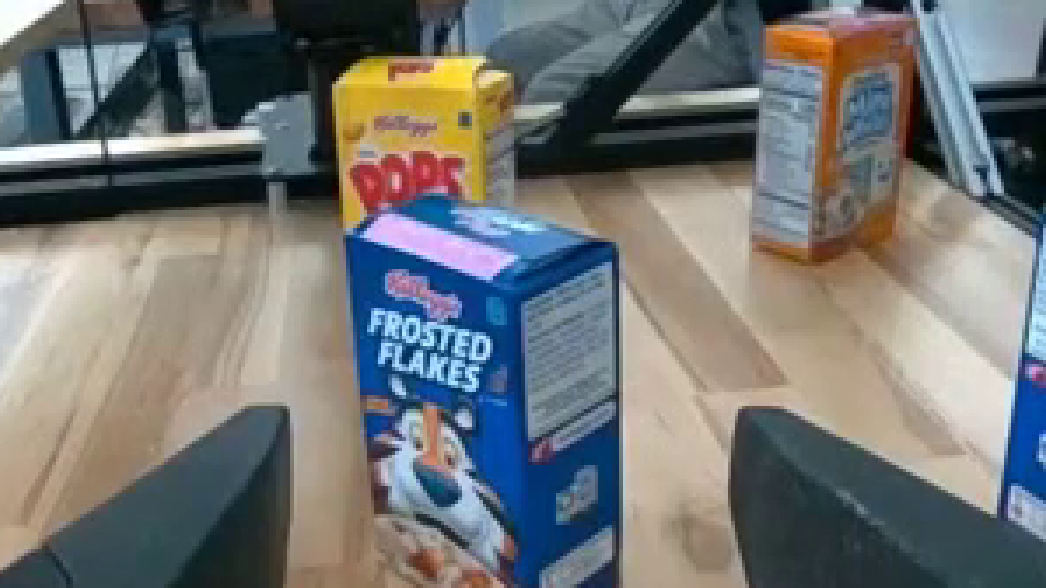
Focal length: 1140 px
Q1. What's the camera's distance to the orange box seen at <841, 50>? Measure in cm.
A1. 55.3 cm

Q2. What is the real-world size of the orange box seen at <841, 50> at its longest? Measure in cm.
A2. 13.0 cm

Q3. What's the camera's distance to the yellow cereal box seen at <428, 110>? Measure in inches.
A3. 17.9 in

